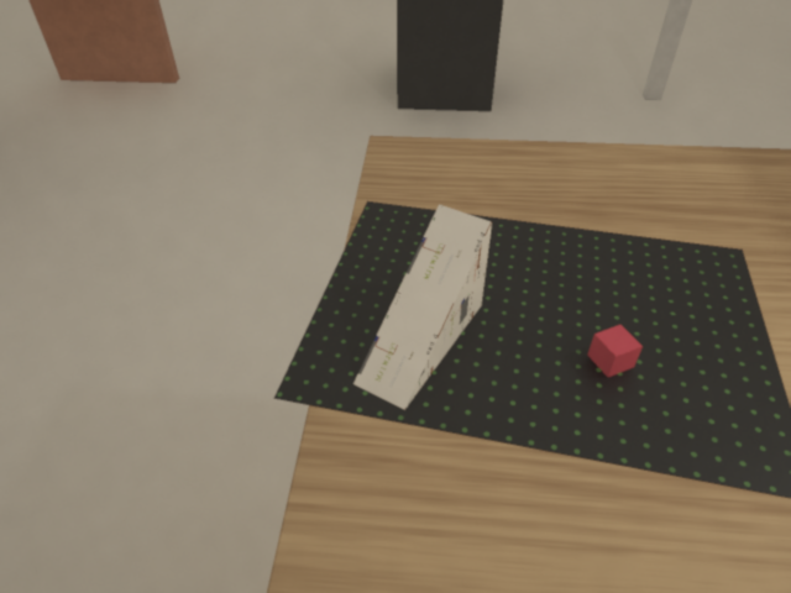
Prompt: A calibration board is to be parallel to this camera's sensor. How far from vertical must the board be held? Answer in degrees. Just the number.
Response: 43

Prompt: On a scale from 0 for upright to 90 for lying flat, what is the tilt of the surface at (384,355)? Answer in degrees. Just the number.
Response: 55

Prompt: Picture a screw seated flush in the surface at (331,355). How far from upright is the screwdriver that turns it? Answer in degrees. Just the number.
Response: 0

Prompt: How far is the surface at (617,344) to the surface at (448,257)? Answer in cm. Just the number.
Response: 17

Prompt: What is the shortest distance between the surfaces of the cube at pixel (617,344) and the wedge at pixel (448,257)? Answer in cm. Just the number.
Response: 11

